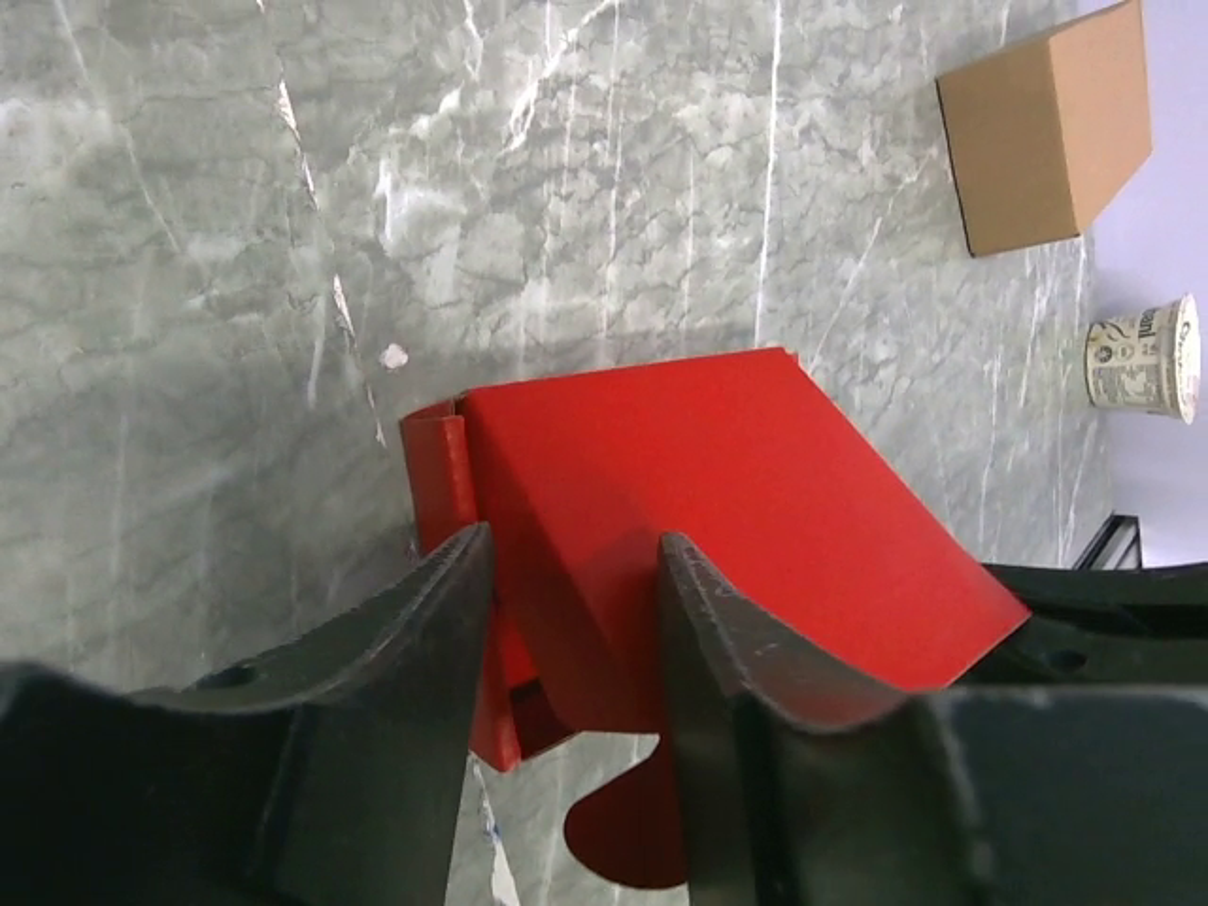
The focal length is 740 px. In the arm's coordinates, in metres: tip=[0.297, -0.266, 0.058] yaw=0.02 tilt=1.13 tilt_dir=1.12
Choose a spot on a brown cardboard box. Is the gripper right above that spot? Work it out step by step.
Brown cardboard box: pixel (1046, 117)
Where the gripper would land: (572, 545)
Offset right in the image ~ 0.277 m
Offset up in the image ~ 0.188 m
Image right, in the arm's axes = (cos(yaw), sin(yaw)) = (cos(0.02), sin(0.02)) = (1.000, 0.020)
Image up, in the arm's axes = (-sin(yaw), cos(yaw)) = (-0.020, 1.000)
Move = offset right * image right + offset up * image up = 0.277 * (1.000, 0.020) + 0.188 * (-0.020, 1.000) = (0.273, 0.194) m
Target = tip + move = (0.297, -0.266) + (0.273, 0.194) = (0.570, -0.072) m
Length of the move = sqrt(0.273**2 + 0.194**2) = 0.335 m
Lined up (within 0.02 m)? 0.335 >= 0.02, so no
